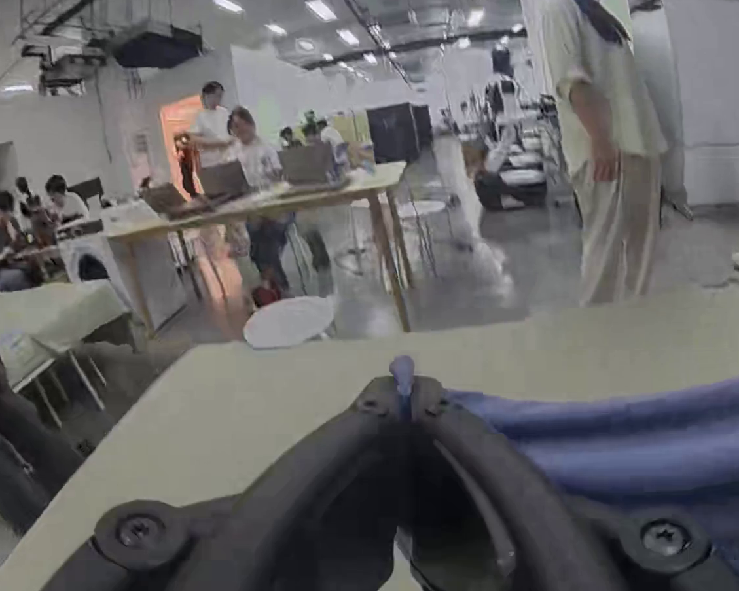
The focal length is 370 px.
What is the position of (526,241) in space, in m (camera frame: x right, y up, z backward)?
(1.170, 0.380, -2.591)

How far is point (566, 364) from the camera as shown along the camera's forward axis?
27.64 inches

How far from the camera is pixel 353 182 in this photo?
1.696 metres

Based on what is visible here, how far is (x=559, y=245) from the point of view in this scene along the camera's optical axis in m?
2.389

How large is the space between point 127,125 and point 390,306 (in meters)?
6.721

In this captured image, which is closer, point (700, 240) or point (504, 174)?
point (700, 240)

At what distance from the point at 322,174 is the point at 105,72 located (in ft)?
22.302

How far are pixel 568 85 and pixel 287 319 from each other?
47.09 inches

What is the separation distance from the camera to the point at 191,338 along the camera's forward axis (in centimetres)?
219.4

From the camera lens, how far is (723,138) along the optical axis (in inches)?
72.10

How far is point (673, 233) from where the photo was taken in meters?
2.026

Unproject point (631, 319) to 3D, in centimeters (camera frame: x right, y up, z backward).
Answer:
(62.1, -8.4, -75.3)

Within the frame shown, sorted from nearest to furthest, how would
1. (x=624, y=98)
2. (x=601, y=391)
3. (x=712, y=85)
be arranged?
1. (x=601, y=391)
2. (x=624, y=98)
3. (x=712, y=85)

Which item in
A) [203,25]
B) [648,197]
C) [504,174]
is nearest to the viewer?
[648,197]

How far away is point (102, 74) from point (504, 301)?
785.3 centimetres

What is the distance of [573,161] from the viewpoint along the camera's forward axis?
1108mm

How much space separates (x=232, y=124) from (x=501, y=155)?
2.466m

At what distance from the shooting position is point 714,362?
0.534m

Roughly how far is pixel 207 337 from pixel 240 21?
7.148m

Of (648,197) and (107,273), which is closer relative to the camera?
(648,197)

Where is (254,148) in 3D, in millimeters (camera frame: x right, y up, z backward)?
(-833, 1009, -2411)

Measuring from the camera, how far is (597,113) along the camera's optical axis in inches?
36.43

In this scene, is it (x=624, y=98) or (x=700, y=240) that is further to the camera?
(x=700, y=240)
